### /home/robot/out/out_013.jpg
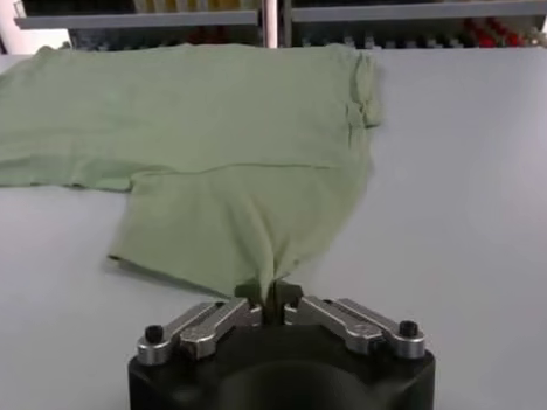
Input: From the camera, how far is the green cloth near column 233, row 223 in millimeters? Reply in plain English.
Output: Roughly 283 mm from the viewpoint.
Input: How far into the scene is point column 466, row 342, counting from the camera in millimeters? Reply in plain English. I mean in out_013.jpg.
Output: Estimated at 209 mm.
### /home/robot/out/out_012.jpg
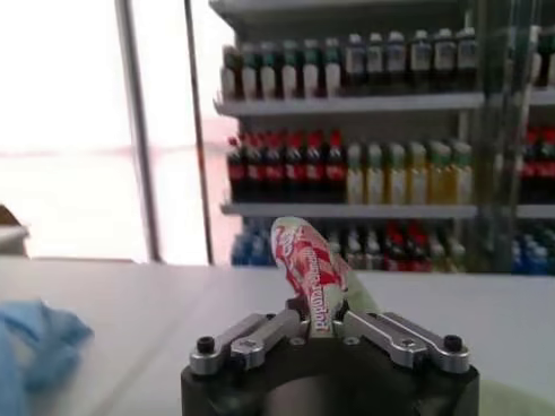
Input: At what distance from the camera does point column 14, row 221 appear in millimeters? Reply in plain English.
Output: About 2259 mm.
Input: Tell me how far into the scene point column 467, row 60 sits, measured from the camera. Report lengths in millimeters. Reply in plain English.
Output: It's about 1150 mm away.
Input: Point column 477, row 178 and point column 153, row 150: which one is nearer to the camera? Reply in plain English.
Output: It looks like point column 477, row 178 is nearer.
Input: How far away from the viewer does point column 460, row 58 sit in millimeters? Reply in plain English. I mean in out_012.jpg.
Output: The depth is 1155 mm.
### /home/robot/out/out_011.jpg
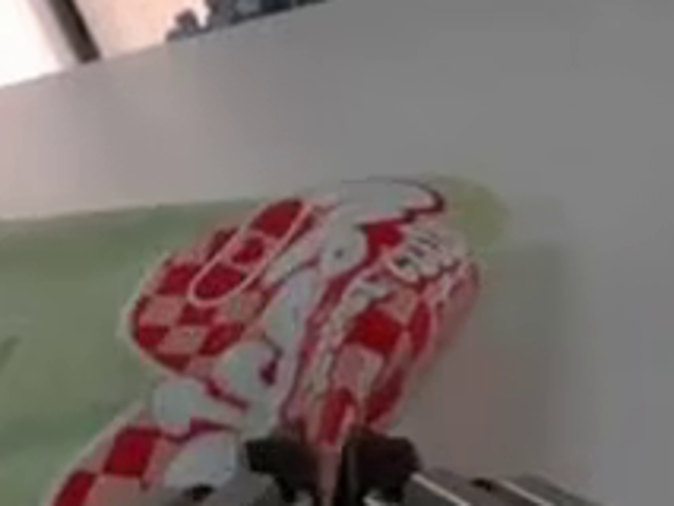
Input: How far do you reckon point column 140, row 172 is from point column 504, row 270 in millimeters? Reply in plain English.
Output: ~216 mm
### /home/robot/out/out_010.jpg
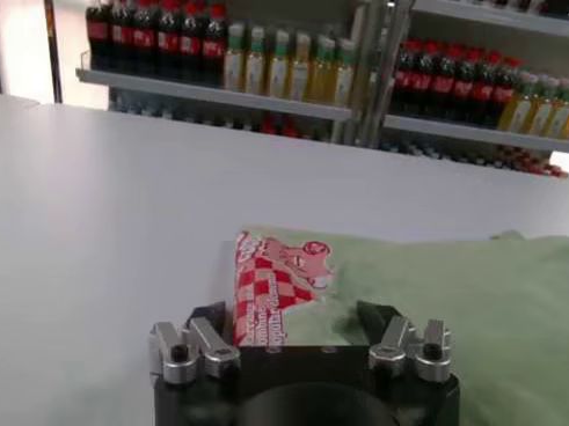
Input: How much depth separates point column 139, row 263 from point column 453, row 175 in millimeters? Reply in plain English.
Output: Close to 291 mm.
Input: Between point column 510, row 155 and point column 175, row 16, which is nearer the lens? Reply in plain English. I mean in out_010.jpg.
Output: Point column 175, row 16 is closest.
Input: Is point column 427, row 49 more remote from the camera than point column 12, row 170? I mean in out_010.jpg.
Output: Yes.
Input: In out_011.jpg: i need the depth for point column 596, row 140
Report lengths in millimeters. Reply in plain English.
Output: I'd say 331 mm.
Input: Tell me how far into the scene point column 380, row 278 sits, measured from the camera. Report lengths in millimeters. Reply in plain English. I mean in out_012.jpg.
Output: 573 mm, roughly.
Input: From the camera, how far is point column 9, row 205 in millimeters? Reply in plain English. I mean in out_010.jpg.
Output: 302 mm or so.
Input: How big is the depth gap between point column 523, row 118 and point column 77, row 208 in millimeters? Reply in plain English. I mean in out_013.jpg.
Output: Around 98 mm deeper.
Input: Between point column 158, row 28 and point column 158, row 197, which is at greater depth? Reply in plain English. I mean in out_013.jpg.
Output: The more distant is point column 158, row 28.
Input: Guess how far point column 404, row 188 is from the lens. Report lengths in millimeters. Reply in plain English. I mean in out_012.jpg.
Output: Somewhere near 1242 mm.
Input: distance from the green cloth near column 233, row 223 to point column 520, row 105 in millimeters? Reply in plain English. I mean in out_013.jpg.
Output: About 355 mm.
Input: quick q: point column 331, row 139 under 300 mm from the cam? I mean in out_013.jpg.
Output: No.
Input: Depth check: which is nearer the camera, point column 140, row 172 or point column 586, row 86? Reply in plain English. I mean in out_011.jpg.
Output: It's point column 586, row 86.
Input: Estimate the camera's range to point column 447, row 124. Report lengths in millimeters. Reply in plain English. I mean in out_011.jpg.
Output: Its depth is about 381 mm.
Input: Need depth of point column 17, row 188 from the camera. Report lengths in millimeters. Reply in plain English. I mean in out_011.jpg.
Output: Roughly 505 mm.
